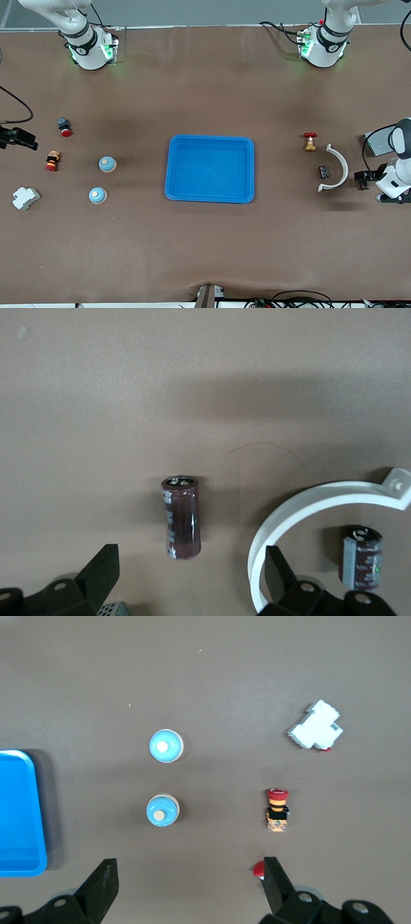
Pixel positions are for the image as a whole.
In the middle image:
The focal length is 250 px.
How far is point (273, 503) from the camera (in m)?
0.212
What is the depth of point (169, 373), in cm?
18.4
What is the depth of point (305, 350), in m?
0.178
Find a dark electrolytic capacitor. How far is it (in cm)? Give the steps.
Pixel: (181, 517)
Edges: (179, 475), (185, 559)
Size in pixels = sqrt((185 - 179)**2 + (559 - 475)**2) = 84 px
Physical size ~ 6.7 cm
Distance = focal length * physical size / size in pixels = 250 * 6.7 / 84 = 19.9 cm
